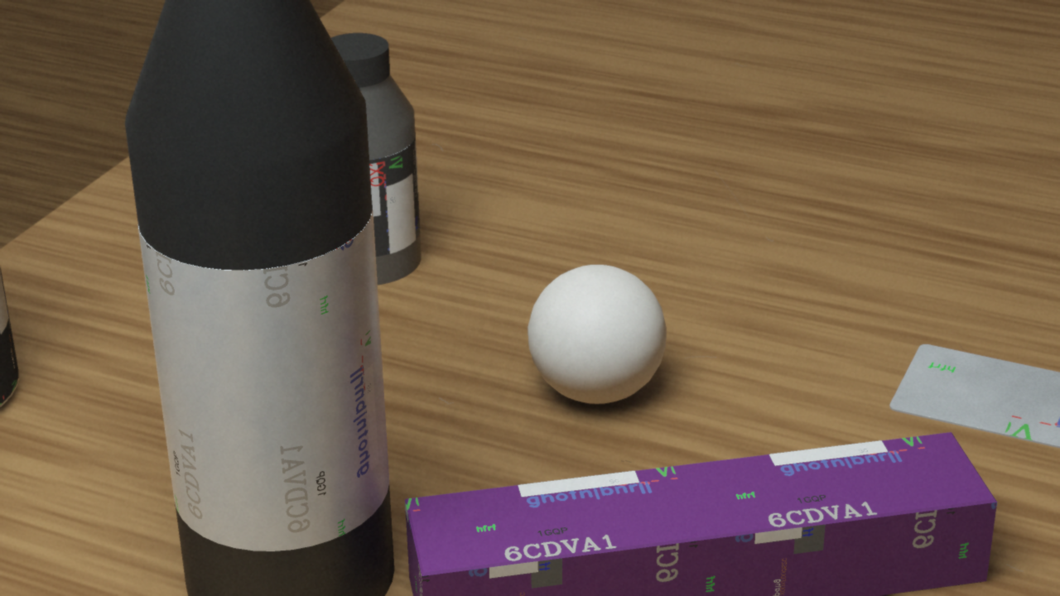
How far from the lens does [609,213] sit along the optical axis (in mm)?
948

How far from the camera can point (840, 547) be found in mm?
684

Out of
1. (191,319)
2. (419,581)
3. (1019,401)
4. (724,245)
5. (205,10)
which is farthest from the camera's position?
(724,245)

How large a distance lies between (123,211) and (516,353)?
0.234m

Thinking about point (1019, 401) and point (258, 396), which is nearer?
point (258, 396)

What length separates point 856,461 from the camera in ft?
2.320

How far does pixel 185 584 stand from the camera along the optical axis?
0.707 metres

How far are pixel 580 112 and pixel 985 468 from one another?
1.176 ft

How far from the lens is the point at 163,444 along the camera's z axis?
2.579 feet

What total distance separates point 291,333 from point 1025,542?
29.1cm

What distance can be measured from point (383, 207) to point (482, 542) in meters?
0.244

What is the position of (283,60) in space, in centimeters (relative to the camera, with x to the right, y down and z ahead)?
(-7.4, -7.1, 58.8)

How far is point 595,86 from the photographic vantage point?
107.4 cm

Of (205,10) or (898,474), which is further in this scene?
(898,474)

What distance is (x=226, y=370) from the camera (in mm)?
626

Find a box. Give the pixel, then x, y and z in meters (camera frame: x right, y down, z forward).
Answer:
(719, 528), at (0.065, 0.080, 0.674)

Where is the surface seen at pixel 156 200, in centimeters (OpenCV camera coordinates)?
(-11.5, -3.0, 60.5)

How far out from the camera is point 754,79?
3.541 ft
